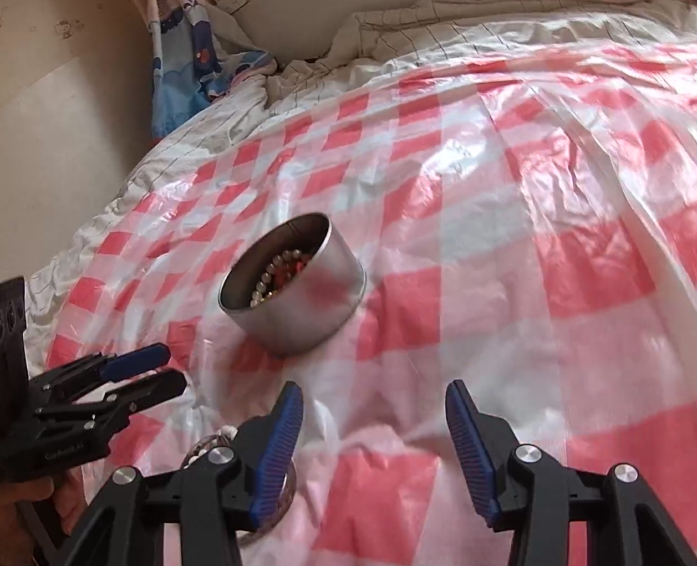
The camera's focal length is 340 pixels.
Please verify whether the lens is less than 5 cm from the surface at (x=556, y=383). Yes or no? no
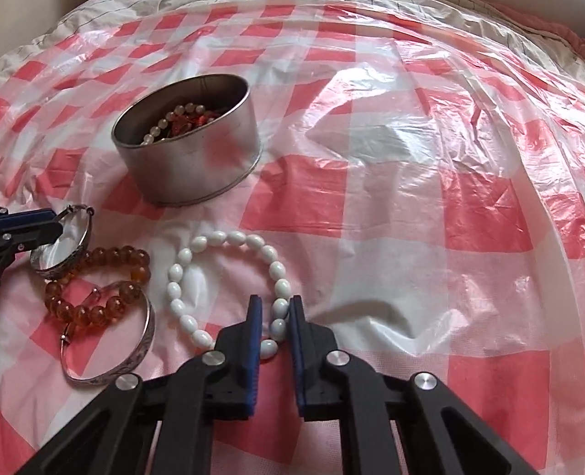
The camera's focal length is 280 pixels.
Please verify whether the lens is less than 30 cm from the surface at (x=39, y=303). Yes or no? yes
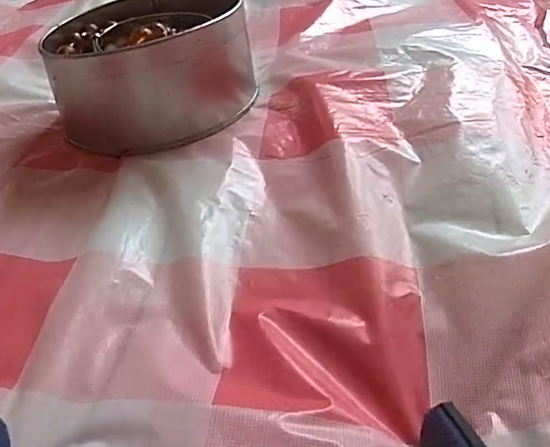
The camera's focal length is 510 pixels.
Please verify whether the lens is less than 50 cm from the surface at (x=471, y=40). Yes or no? yes
